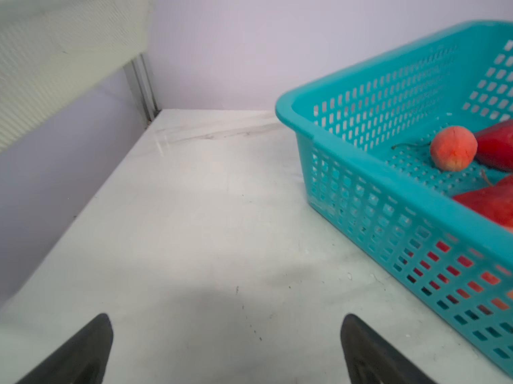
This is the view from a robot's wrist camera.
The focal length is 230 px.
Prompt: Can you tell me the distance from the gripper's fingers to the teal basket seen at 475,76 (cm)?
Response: 42.4

